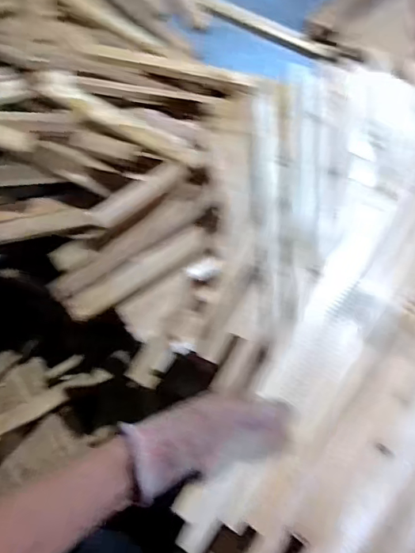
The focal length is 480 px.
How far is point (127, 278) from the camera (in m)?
0.804
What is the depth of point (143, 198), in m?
0.864
